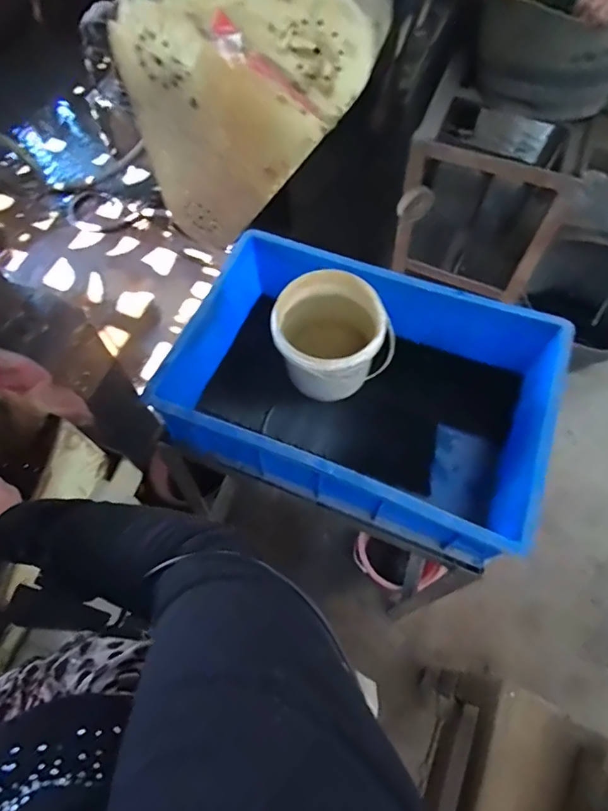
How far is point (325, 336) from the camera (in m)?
0.675
